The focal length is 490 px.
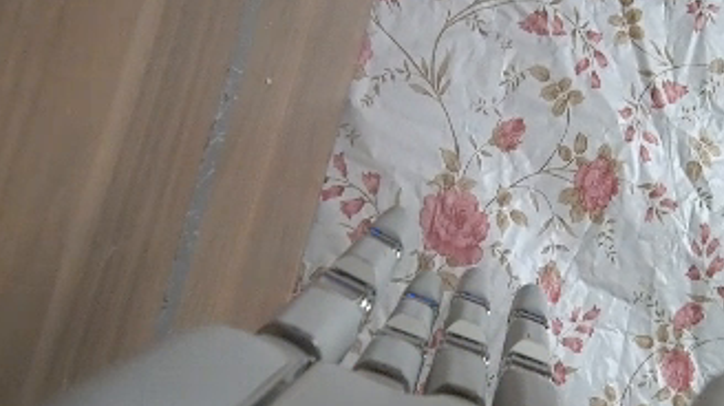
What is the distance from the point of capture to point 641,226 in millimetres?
533

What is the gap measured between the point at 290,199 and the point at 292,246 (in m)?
0.056

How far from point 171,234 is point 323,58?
229 mm

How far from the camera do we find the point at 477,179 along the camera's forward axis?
0.559m

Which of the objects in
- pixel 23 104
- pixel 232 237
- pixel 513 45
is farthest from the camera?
pixel 513 45

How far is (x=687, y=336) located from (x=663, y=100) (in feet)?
0.903

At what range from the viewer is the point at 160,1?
23.3 cm

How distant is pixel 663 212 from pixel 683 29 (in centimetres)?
21.7

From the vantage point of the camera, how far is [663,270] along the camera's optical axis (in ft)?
1.717

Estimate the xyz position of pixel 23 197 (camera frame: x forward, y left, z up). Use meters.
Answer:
(0.187, 0.098, -0.001)

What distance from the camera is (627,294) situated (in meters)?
0.528

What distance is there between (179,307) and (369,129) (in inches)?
12.43

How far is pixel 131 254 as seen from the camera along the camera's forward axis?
0.820ft

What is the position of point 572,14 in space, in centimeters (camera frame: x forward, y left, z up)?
(58.0, -25.2, 21.0)

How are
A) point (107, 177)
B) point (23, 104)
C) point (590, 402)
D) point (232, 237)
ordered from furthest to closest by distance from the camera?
point (590, 402), point (232, 237), point (107, 177), point (23, 104)

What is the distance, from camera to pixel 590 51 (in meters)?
0.571

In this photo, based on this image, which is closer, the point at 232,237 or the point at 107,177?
the point at 107,177

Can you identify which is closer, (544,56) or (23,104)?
(23,104)

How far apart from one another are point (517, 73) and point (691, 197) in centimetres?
25.6

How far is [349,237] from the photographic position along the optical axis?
55.6 cm

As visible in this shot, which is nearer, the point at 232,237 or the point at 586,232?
the point at 232,237

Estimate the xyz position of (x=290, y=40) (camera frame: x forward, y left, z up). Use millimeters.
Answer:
(375, 41, 97)

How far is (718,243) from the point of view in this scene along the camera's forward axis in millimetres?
516
